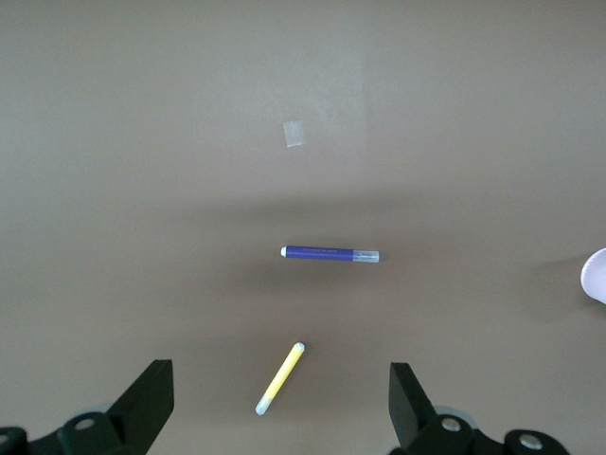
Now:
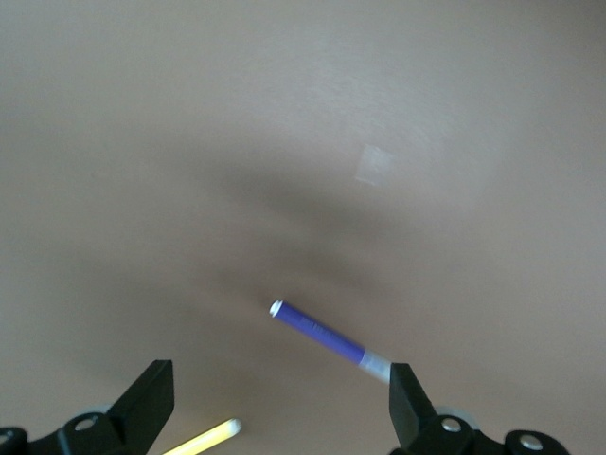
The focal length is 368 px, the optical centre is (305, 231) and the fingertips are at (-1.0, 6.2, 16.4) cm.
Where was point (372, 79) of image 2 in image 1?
[265, 84]
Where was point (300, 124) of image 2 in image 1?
[239, 132]
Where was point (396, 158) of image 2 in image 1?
[304, 122]
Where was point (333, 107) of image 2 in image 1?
[252, 112]
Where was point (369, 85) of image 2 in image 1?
[266, 88]
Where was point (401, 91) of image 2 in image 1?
[285, 82]
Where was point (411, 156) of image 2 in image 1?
[313, 116]
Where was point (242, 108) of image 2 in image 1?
[202, 141]
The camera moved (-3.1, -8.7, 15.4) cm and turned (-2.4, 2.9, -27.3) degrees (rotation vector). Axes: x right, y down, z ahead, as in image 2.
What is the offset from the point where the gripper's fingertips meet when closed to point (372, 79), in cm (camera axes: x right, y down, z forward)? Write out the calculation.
Match in image 1: (265, 84)
Lens distortion: small
Corrected for the turn = (265, 84) rotated by (2.4, -2.9, 27.3) degrees = (323, 60)
Parallax in x = 323 - 372 = -49 px
Pixels from centre = 323 - 305 = 18 px
Depth = (focal length · move right - pixels from centre · move ahead) / parallax = (368 · (-3.1) - 18 · 15.4) / (-49) = (-1140.8 - 277.2) / (-49) = -1418 / (-49) = 28.9 cm
Right of the camera = (x - centre x) · depth / focal length = (372 - 305) · 28.9 / 368 = 5.3 cm
Down from the camera = (y - centre y) · depth / focal length = (79 - 231) · 28.9 / 368 = -11.9 cm
From the fingertips = (right, down, depth) - fingertips = (5.3, -11.9, 28.9) - (-1.0, 6.2, 16.4) = (6.3, -18.1, 12.5) cm
Would closing now pinch that exact spot? no
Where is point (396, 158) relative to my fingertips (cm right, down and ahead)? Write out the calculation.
Match in image 1: (304, 122)
Lens distortion: small
Corrected for the turn = (304, 122) rotated by (2.4, -2.9, 27.3) degrees = (340, 113)
Parallax in x = 340 - 396 = -56 px
Pixels from centre = 340 - 305 = 35 px
Depth = (focal length · move right - pixels from centre · move ahead) / parallax = (368 · (-3.1) - 35 · 15.4) / (-56) = (-1140.8 - 539) / (-56) = -1679.8 / (-56) = 30.0 cm
Right of the camera = (x - centre x) · depth / focal length = (396 - 305) · 30.0 / 368 = 7.4 cm
Down from the camera = (y - centre y) · depth / focal length = (158 - 231) · 30.0 / 368 = -6.0 cm
From the fingertips = (right, down, depth) - fingertips = (7.4, -6.0, 30.0) - (-1.0, 6.2, 16.4) = (8.4, -12.2, 13.6) cm
Would closing now pinch that exact spot? no
